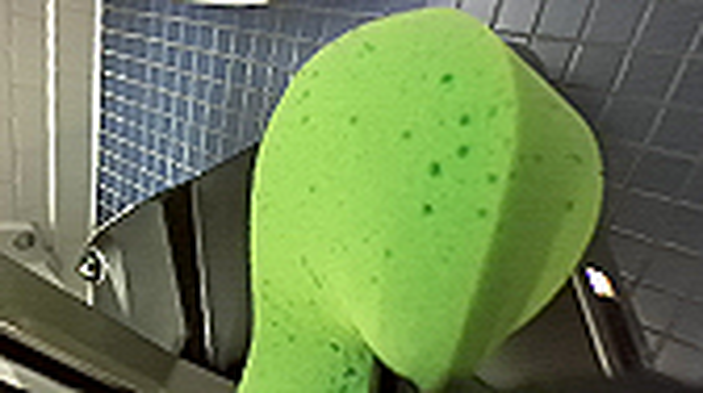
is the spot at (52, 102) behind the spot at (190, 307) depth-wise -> Yes
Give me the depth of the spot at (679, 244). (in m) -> About 0.436 m
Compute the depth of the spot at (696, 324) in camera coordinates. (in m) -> About 0.441 m
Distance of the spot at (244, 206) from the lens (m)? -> About 0.446 m
